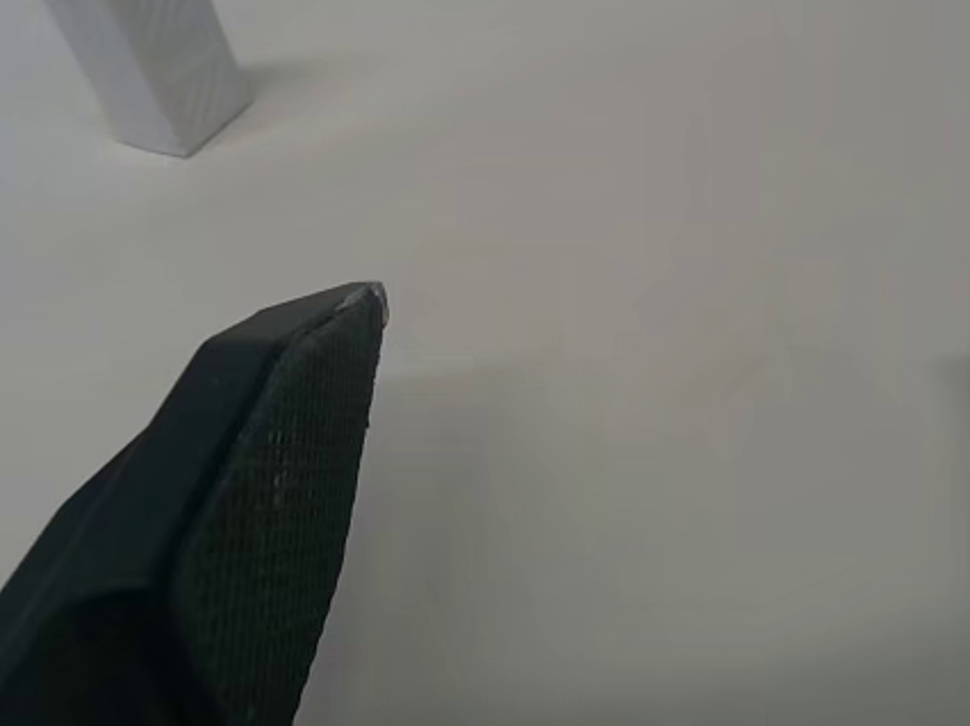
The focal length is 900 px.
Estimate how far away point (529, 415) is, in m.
0.115
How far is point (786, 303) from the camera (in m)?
0.127
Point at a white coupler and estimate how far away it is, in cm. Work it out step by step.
Location: (142, 37)
Edges: (84, 77), (215, 8)
Size in pixels = √((215 - 84)² + (77 - 8)²) = 148 px
True size ≈ 2.5 cm
Distance from the camera = focal length · true size / size in pixels = 900 · 2.5 / 148 = 15.2 cm
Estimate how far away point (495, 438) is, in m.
0.112
